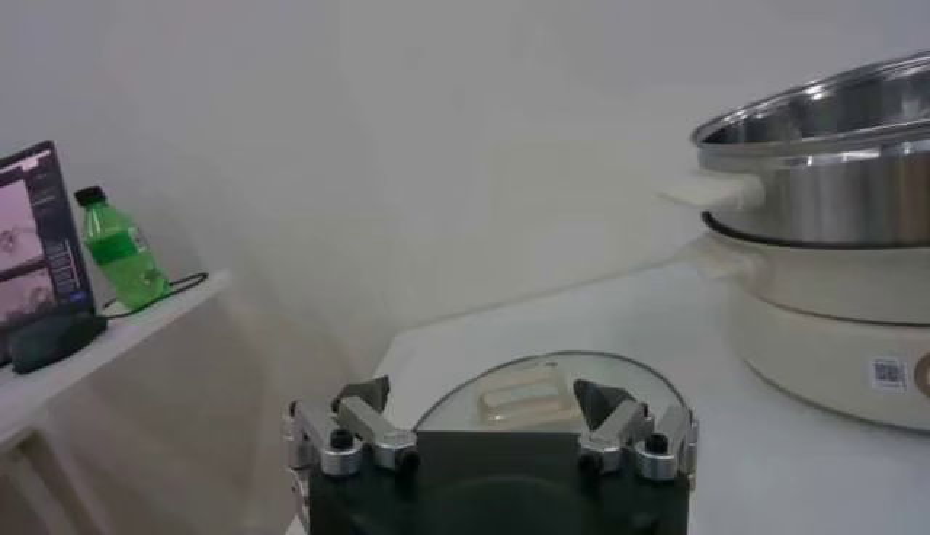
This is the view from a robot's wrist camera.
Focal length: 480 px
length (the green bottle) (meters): 0.17
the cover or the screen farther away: screen
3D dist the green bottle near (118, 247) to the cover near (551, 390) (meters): 0.58
